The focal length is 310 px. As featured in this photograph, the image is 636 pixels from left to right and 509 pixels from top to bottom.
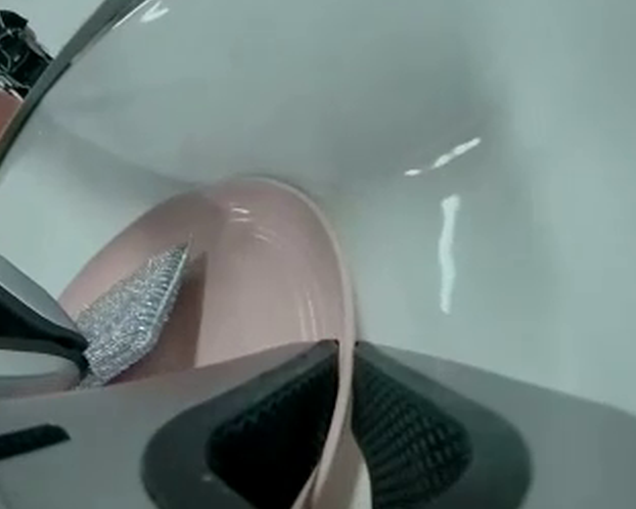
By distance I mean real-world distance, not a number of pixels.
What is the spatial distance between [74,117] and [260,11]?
0.653 ft

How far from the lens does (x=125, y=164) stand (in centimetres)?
22.4

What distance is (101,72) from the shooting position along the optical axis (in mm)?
157

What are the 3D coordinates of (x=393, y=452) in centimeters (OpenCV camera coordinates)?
(2.3, 6.4, 9.1)

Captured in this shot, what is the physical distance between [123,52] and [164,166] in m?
0.09

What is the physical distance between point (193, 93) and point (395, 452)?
0.19 metres

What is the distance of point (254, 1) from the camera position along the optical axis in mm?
102

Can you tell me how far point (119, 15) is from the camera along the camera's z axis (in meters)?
0.12

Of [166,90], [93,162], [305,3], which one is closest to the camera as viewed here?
[305,3]

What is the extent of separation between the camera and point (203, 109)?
0.517 feet

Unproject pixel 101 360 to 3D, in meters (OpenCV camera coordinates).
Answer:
(-0.115, 0.060, 0.149)

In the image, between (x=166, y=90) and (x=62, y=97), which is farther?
(x=62, y=97)

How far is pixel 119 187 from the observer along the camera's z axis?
0.24m

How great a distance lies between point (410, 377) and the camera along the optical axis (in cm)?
8.8

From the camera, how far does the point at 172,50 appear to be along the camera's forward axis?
13.2 cm

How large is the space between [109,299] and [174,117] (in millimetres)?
114

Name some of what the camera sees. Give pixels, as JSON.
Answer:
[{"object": "plate", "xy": [250, 272]}]

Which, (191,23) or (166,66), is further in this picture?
(166,66)
